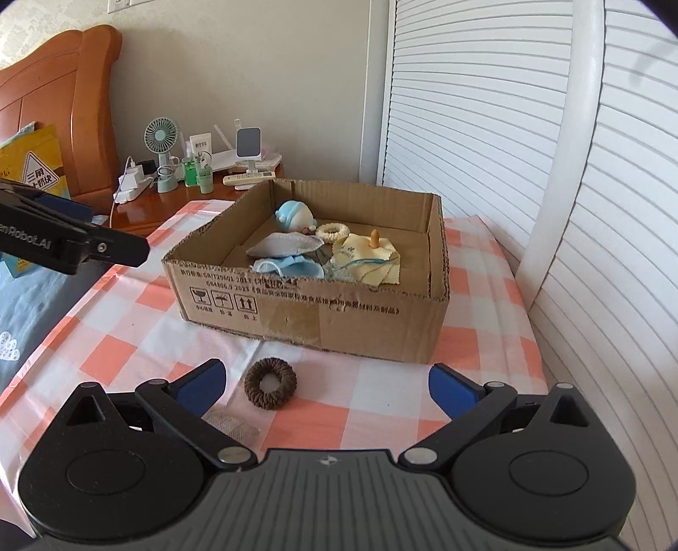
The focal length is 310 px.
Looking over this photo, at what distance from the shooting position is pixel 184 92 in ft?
2.538

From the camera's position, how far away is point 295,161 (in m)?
1.006

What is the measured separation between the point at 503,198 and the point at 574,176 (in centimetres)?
19.3

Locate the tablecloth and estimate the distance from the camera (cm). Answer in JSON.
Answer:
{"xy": [127, 339], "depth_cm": 29.0}

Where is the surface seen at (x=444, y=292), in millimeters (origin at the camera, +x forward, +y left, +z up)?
(228, -88, -1)

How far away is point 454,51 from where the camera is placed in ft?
1.541

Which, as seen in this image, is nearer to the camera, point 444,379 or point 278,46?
point 444,379

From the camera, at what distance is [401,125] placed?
0.811 m

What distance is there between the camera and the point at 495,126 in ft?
1.408

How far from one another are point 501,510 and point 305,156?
108.3cm

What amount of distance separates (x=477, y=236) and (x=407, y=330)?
0.308 m

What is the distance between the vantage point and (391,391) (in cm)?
25.1

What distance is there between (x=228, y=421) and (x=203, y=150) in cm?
67.4

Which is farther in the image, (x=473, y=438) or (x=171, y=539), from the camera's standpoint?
(x=473, y=438)

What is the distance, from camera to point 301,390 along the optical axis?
25.4cm

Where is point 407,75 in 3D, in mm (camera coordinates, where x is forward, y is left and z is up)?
(701, -216, 591)

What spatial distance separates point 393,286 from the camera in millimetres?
329

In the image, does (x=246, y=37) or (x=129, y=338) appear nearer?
(x=129, y=338)
